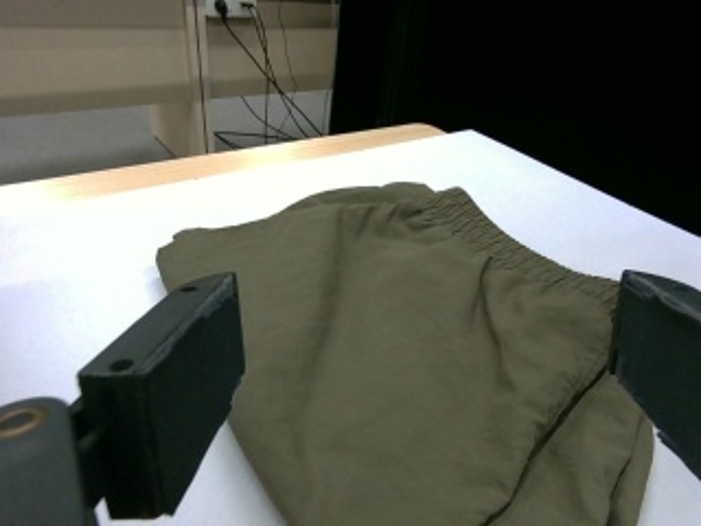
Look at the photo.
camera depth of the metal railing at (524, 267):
Not in frame
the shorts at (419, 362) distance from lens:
11.2 inches
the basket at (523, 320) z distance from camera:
Basket not visible
